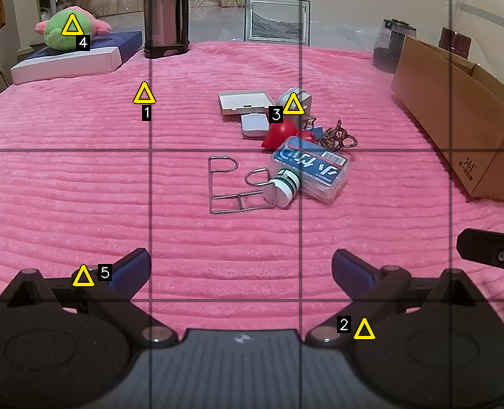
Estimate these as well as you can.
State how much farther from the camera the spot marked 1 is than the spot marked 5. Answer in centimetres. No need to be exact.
43 centimeters
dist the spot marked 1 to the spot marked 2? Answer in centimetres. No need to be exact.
57 centimeters
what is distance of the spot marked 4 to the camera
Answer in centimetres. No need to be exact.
56 centimeters
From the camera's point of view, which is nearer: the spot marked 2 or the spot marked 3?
the spot marked 2
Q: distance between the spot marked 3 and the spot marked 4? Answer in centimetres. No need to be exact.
67 centimeters
